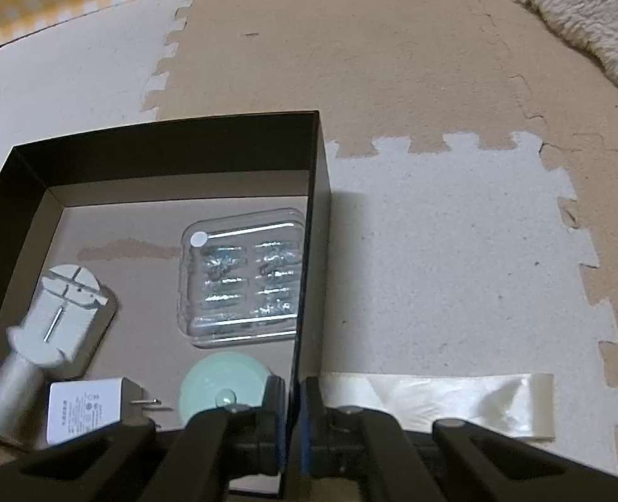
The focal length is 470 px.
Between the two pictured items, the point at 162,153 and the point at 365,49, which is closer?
the point at 162,153

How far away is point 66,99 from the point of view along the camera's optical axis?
38.7 cm

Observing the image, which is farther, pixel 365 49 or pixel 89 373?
pixel 365 49

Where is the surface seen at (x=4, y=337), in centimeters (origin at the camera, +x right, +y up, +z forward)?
(-19.1, -5.2, 24.3)

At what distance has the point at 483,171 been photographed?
281mm

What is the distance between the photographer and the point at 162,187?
0.935ft

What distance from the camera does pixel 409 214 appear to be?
271 millimetres

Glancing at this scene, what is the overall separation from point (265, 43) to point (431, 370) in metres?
0.305

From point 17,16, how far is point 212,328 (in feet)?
1.770

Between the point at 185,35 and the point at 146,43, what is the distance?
0.041 metres

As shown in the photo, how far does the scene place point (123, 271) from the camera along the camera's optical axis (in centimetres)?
27.1

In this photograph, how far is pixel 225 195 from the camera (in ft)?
0.936

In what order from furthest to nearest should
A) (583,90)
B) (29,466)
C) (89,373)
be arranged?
1. (583,90)
2. (89,373)
3. (29,466)

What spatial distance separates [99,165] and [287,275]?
140mm

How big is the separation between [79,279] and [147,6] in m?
0.364

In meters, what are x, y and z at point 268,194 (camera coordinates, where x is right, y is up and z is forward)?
(-0.024, 0.034, 0.280)

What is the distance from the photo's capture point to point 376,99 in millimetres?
325

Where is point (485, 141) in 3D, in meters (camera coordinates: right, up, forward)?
(0.119, 0.075, 0.294)

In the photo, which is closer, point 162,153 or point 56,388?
point 56,388

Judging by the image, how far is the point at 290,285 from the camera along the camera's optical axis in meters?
0.248

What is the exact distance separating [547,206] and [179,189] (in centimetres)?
23.1

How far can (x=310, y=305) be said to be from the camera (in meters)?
0.190

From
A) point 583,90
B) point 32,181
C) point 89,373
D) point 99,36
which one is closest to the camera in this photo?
point 89,373
